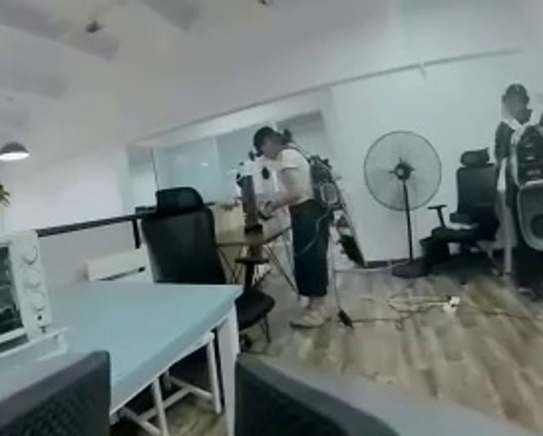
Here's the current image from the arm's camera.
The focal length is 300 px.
From the camera's point of view, is point (x=116, y=62) or point (x=374, y=237) farther away?
Answer:
point (x=116, y=62)
How far does point (x=323, y=44) sit from point (x=255, y=74)? Give it in feet.
Answer:
2.9
Is it the case that point (x=48, y=140) lies farther from the camera than point (x=400, y=229)?
Answer:
yes
Looking at this photo, what's the depth of point (x=323, y=44)? Give it in feet.
Answer:
10.9
